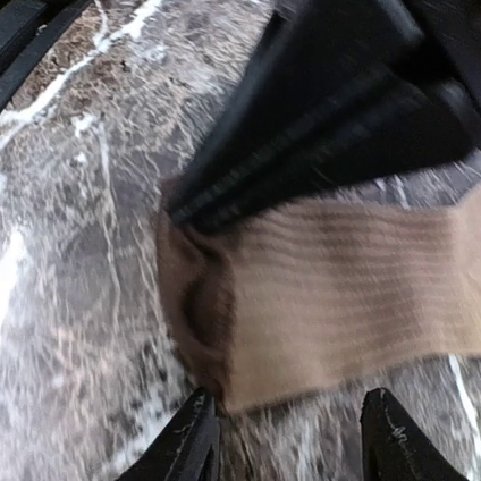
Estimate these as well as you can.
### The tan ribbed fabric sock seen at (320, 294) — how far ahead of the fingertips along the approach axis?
46 mm.

